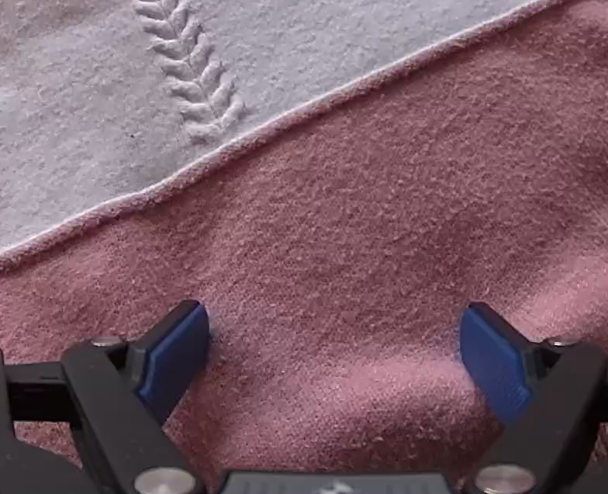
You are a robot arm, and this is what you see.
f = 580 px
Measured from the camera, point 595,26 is 8 inches away.
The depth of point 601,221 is 7 inches.
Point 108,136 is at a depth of 7 inches.
